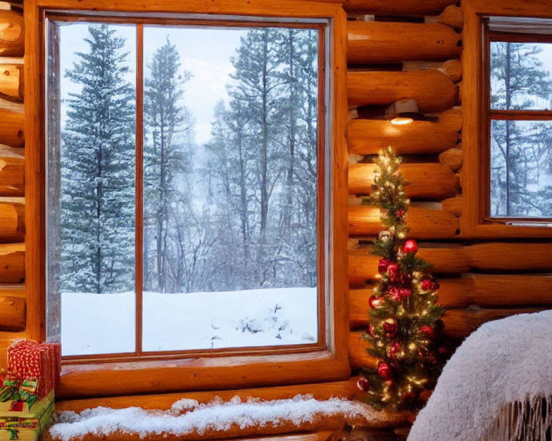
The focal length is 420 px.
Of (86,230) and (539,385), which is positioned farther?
(86,230)

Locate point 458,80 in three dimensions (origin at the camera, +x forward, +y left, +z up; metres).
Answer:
(3.37, -1.47, 1.13)

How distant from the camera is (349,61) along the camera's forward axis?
131 inches

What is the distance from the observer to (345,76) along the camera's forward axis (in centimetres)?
324

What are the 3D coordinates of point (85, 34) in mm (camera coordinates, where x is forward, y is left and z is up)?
(3172, 1441, 1412)

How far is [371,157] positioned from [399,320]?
127cm

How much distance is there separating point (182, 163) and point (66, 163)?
2.82 ft

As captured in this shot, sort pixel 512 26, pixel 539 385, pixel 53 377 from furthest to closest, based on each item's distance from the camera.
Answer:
1. pixel 512 26
2. pixel 53 377
3. pixel 539 385

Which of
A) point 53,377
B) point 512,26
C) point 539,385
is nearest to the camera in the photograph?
point 539,385

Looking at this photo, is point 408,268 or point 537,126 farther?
point 537,126

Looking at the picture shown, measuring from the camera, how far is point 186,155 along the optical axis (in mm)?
3279

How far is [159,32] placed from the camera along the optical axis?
324 centimetres

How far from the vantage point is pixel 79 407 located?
304cm

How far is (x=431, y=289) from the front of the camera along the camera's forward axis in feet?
9.71

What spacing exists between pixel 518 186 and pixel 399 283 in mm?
1541

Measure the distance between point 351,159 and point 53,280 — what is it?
2458mm

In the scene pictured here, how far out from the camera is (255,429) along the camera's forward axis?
297 cm

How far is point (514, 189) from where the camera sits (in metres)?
3.57

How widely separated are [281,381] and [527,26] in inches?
140

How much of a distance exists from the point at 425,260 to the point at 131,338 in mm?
2372

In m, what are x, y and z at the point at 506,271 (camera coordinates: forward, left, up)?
(3.41, -1.88, -0.42)

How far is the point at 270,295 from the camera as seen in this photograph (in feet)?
11.1
